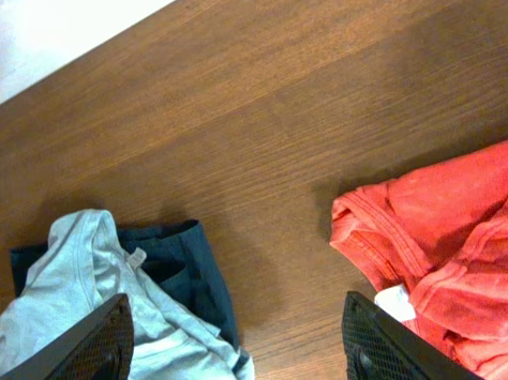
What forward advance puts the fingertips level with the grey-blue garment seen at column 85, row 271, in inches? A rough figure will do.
8 inches forward.
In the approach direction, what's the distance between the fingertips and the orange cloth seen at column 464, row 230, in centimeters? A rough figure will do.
About 20 centimeters along the axis.
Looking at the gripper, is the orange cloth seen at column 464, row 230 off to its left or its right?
I'd say right.
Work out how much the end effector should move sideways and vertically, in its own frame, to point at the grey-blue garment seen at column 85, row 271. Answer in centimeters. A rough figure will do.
It's 16 centimeters to the left and 16 centimeters down in the gripper's frame.
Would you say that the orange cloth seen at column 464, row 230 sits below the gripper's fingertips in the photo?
No.
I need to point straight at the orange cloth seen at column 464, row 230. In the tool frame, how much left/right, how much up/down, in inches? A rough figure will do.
The in-plane displacement from the gripper axis to the orange cloth seen at column 464, row 230 amounts to 8 inches to the right and 4 inches down.
